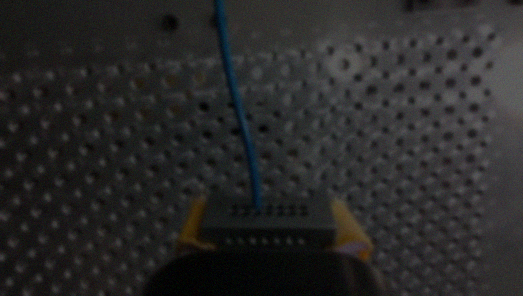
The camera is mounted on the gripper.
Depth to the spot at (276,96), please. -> 259 mm
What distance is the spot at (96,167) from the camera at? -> 255 mm
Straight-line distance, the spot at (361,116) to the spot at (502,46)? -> 114 mm
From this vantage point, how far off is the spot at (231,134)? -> 265 mm
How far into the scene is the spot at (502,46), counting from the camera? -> 271 mm
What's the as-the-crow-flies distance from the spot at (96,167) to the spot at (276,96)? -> 133 mm
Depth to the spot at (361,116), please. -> 271 mm
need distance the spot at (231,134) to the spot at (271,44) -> 67 mm
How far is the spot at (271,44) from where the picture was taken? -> 249 mm
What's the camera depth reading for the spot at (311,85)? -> 260 mm
